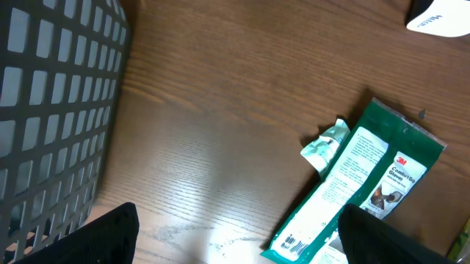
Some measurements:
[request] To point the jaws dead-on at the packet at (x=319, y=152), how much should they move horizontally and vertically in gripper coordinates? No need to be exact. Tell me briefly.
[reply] You'd move 5 in to the right and 4 in down.
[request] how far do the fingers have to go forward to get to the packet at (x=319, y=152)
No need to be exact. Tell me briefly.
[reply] 9 in forward.
